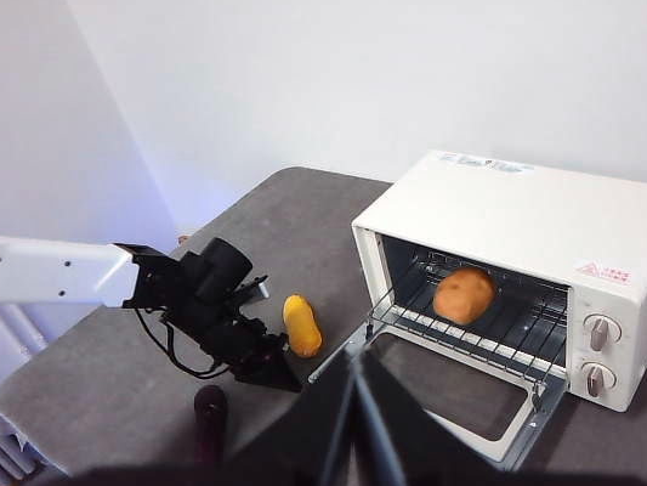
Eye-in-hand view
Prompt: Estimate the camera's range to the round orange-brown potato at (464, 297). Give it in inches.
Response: 26.6 in or so.

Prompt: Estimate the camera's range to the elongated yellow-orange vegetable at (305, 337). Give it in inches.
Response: 32.1 in or so.

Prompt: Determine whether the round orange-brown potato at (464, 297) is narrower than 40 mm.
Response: no

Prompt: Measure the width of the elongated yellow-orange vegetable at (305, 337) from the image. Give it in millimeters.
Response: Somewhere near 44 mm.

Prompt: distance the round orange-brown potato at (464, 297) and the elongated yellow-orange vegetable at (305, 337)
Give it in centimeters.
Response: Best guess: 26.2 cm.

